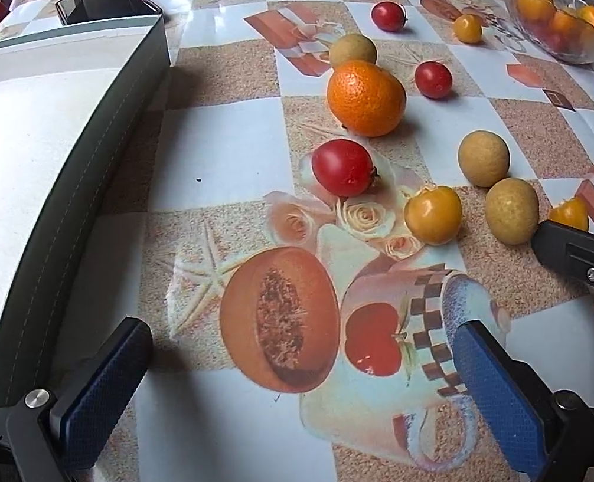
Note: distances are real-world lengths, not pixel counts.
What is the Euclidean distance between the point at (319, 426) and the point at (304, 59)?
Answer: About 7.7 in
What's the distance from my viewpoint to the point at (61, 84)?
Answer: About 7.3 in
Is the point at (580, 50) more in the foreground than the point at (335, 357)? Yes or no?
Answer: No
